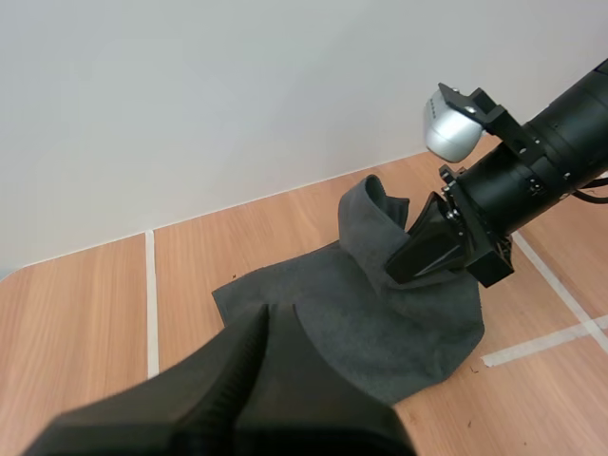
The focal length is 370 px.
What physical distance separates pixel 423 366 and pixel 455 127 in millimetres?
238

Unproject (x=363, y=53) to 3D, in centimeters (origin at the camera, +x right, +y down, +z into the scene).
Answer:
(5.8, -19.1, 40.8)

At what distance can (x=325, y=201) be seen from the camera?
0.518m

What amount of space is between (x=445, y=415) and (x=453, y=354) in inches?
2.18

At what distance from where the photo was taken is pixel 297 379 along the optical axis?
71 mm

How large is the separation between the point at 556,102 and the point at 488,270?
121 millimetres

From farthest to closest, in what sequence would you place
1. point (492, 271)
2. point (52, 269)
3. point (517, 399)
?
point (52, 269) > point (517, 399) > point (492, 271)

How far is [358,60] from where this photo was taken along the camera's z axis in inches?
16.22

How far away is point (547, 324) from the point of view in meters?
0.378

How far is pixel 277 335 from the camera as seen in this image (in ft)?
0.318

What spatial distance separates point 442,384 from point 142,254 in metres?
0.397

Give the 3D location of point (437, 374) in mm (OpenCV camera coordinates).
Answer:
(121, 142, 350)

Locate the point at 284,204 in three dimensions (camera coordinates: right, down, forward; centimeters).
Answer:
(-3.7, -3.0, 52.2)

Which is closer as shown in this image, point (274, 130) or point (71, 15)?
point (71, 15)

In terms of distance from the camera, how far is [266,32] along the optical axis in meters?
0.360

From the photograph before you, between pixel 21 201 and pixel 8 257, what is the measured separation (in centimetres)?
11.0

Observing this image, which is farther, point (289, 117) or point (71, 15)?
point (289, 117)

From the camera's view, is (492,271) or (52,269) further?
(52,269)

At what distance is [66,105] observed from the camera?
357 mm

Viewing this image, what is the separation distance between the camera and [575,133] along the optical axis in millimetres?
227

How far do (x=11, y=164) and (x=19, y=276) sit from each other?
186 millimetres

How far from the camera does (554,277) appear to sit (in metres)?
0.409

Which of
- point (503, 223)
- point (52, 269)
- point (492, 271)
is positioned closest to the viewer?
point (492, 271)
